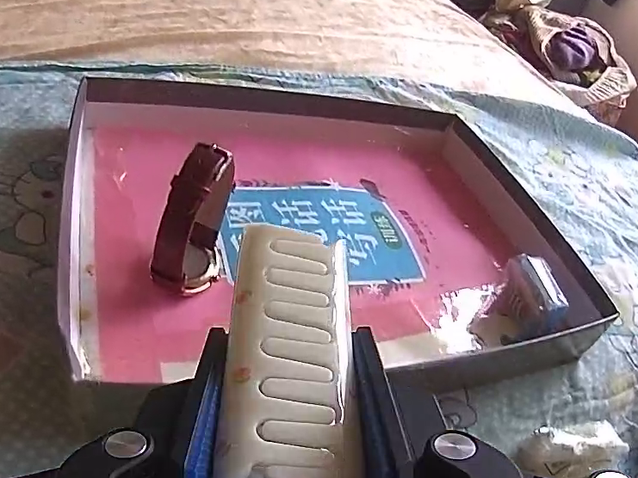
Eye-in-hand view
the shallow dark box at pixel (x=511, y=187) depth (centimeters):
37
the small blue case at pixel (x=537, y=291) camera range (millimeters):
280
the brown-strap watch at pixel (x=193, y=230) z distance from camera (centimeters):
24
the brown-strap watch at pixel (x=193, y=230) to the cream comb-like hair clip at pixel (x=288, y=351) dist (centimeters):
14
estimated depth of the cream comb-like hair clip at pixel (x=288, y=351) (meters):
0.10
